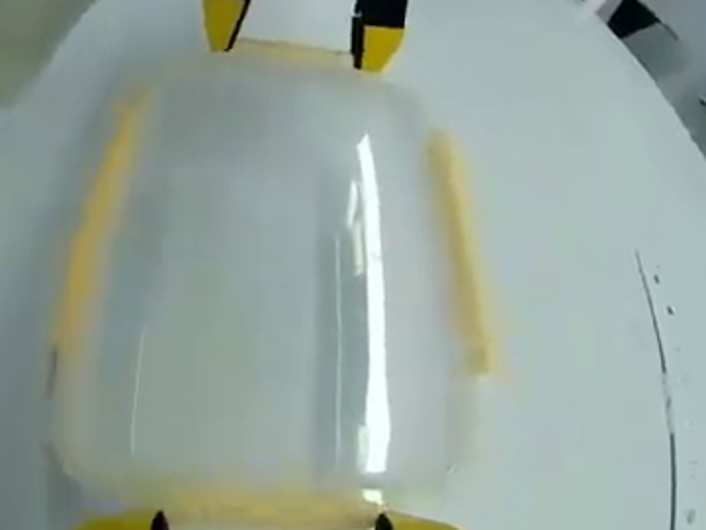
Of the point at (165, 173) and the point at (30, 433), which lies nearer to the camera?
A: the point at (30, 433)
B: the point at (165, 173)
A: the point at (30, 433)

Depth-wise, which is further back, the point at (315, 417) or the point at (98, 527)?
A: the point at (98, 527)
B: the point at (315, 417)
B: the point at (315, 417)

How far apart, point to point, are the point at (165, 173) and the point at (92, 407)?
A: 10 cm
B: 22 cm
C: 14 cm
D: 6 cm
C: 14 cm

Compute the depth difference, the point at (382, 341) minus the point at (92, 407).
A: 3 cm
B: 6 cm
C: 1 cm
B: 6 cm

